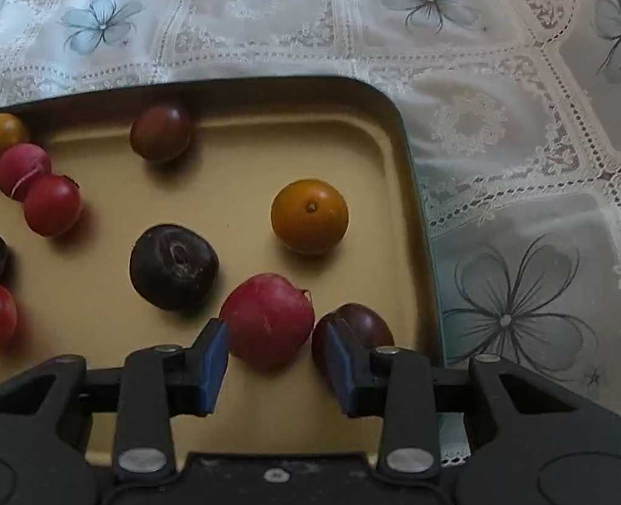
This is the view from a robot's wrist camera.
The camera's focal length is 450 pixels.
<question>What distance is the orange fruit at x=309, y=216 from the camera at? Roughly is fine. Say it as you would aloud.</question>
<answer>Eight inches.</answer>
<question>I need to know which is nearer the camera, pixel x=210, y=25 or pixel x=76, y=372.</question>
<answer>Pixel x=76, y=372.</answer>
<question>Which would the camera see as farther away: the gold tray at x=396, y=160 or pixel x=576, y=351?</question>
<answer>The gold tray at x=396, y=160.</answer>
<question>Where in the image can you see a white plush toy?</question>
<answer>No white plush toy visible.</answer>
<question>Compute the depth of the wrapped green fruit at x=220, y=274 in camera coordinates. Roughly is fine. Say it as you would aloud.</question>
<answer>Not visible.</answer>
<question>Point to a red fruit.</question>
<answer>x=266, y=328</answer>
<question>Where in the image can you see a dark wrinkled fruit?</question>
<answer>x=174, y=268</answer>
